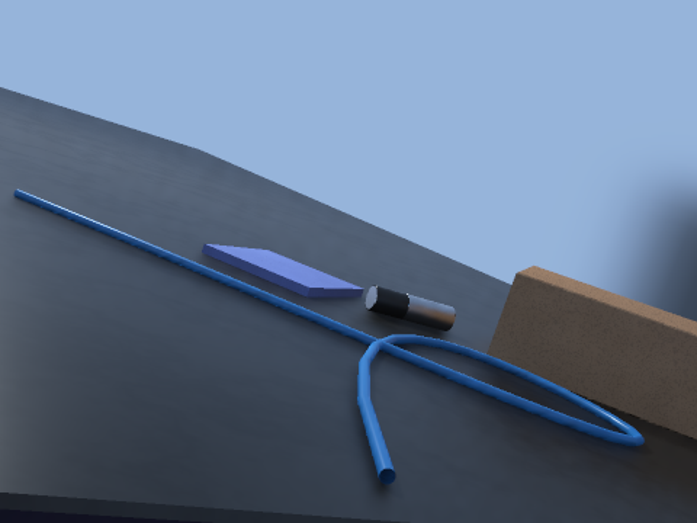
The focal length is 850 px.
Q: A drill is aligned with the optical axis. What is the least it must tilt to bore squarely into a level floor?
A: 84 degrees
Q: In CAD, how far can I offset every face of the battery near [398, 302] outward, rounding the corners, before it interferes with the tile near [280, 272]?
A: 15mm
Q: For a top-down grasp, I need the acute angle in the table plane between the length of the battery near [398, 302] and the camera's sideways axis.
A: 20 degrees
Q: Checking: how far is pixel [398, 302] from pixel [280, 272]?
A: 66mm
